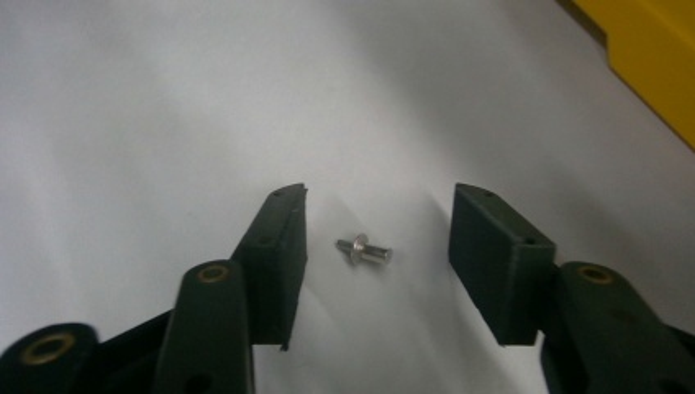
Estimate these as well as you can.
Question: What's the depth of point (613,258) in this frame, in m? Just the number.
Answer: 0.109

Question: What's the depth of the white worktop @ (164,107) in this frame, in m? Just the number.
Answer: 0.128

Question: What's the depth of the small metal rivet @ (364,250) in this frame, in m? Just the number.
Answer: 0.105

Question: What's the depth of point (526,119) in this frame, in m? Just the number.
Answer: 0.126

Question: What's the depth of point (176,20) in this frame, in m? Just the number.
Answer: 0.141

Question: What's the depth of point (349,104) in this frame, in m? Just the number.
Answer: 0.128

